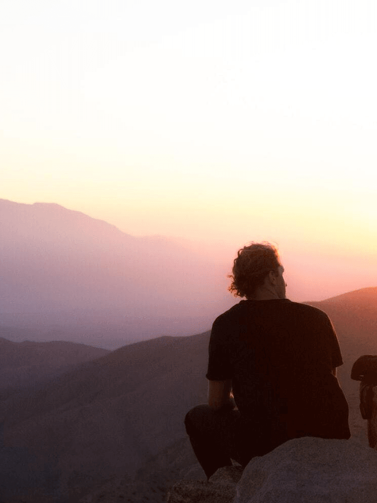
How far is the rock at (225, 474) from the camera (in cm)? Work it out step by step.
Opposite edges: (209, 477), (239, 480)
Real span: about 17.9 cm
Apparent span = sqrt((239 - 209)^2 + (480 - 477)^2) = 30 px
Focal length: about 690 px
Depth = focal length * real span / apparent span = 690 * 17.9 / 30 = 411.7 cm
